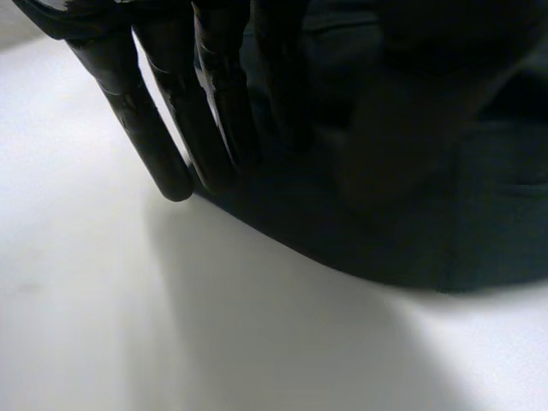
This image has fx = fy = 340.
In this picture, how far from the camera is pixel column 33, row 38?
56.9 centimetres.
